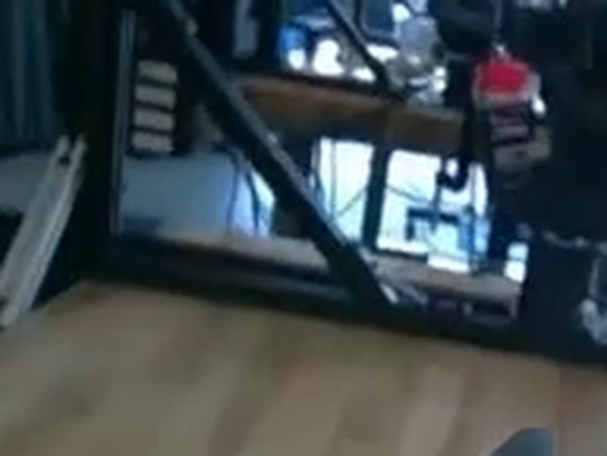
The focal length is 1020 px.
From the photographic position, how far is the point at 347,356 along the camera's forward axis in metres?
0.75

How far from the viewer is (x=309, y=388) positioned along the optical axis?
2.265 feet

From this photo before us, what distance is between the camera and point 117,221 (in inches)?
32.94

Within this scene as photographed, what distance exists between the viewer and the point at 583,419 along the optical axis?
672mm

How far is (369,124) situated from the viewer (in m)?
1.84

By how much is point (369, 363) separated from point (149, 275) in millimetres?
196

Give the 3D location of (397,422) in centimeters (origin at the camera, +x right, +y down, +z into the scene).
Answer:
(5.9, 12.2, 64.7)

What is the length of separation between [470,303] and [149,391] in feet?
0.88

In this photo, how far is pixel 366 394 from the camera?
687 mm

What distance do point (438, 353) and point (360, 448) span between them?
6.60 inches

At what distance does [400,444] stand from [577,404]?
0.15 meters

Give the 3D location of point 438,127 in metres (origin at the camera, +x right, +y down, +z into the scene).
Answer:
(0.234, -0.172, 1.776)

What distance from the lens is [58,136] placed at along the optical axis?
2.708 ft

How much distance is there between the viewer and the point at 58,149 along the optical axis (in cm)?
81.0

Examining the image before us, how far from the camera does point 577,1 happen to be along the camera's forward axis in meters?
0.60

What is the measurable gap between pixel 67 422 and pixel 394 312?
10.65 inches

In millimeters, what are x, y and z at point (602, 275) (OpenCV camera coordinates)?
(230, 35, 774)

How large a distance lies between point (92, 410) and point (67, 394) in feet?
0.08
